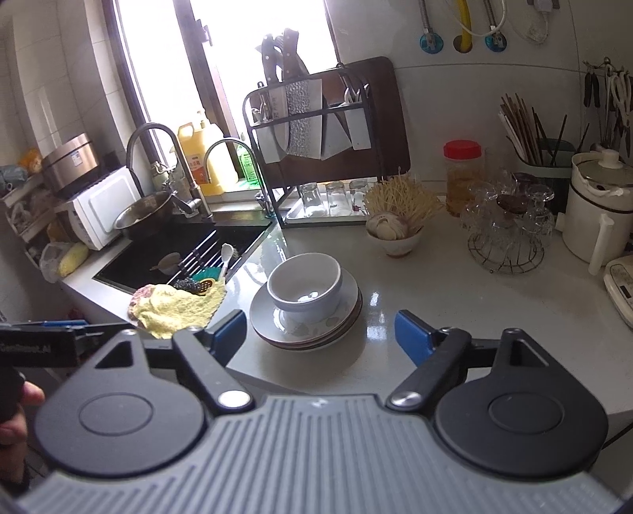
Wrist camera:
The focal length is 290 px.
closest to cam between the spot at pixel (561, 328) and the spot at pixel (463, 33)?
spot at pixel (561, 328)

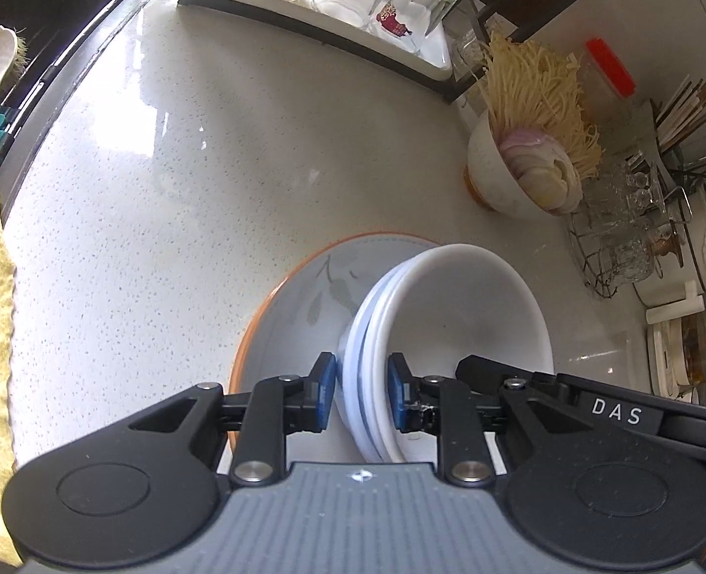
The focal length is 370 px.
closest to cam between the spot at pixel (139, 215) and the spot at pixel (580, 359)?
spot at pixel (139, 215)

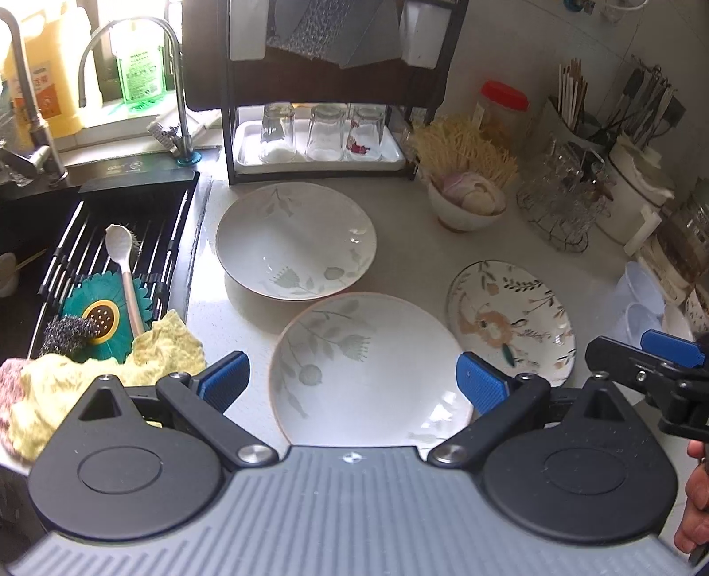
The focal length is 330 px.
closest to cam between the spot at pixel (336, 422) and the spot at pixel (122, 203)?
spot at pixel (336, 422)

